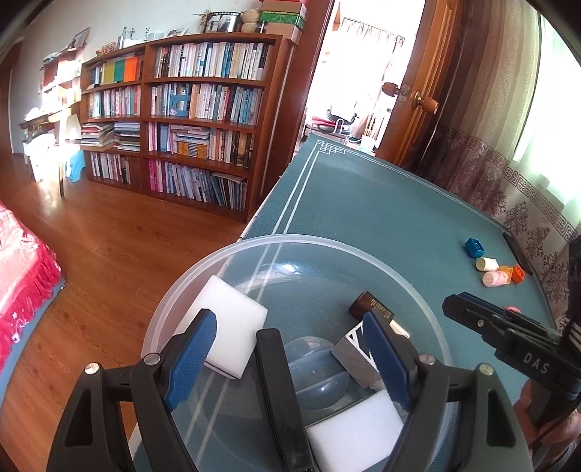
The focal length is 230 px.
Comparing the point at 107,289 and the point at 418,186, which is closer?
the point at 418,186

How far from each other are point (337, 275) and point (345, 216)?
0.126 metres

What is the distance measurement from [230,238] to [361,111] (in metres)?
2.796

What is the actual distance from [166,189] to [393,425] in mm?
1650

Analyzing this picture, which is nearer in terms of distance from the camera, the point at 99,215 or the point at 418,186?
the point at 418,186

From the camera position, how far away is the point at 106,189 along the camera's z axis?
4.480 ft

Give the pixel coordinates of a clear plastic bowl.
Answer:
(233, 265)

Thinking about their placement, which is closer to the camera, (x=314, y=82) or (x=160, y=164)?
(x=314, y=82)

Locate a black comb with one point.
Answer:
(282, 403)

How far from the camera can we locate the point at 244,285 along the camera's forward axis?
0.189 meters

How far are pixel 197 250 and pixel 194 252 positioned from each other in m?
0.023

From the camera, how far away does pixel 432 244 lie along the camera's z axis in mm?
319

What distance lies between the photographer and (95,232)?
1.036 m

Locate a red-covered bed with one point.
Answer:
(20, 272)

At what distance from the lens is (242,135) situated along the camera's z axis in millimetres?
1147

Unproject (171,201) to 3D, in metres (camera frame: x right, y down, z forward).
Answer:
(-0.806, -0.247, 1.405)

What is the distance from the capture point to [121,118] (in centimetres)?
108.7

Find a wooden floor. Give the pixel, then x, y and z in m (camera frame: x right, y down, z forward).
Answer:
(125, 234), at (-0.958, -0.023, 1.087)

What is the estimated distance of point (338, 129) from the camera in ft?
8.806

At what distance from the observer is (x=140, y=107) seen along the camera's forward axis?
1031mm

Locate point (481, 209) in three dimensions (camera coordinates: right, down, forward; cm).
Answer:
(68.6, -11.1, 61.5)
